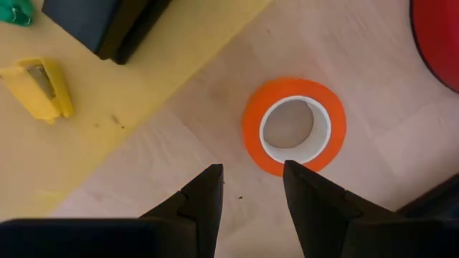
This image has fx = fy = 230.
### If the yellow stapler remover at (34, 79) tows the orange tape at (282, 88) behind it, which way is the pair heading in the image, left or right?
Left

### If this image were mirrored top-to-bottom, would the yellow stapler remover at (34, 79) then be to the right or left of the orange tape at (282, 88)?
Left

